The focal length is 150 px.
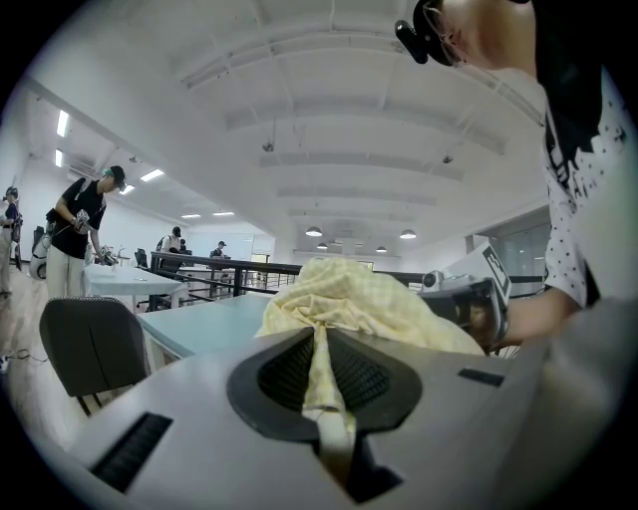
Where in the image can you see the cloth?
[348,299]

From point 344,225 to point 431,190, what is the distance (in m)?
3.39

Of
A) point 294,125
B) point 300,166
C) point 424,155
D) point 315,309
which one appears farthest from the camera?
point 300,166

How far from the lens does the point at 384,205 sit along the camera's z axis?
5.02 metres

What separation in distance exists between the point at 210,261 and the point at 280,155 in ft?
10.90

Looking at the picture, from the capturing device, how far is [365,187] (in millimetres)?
4426

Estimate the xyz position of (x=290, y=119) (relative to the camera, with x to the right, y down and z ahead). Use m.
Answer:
(-0.511, -2.517, 2.191)

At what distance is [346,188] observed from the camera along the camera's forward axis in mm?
4608

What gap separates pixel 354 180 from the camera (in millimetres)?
4160

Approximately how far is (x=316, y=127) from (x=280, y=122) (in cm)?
71.5

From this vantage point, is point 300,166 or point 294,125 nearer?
point 294,125

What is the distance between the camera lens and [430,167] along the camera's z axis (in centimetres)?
306.2

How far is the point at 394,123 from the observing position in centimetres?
209.5

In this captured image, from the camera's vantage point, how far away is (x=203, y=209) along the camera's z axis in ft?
15.97

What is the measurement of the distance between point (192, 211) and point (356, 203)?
6.39 metres

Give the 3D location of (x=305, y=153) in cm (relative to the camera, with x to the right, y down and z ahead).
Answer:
(-31.4, -249.6, 328.8)

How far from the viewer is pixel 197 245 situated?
16.532 ft

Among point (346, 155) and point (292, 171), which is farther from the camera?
point (292, 171)
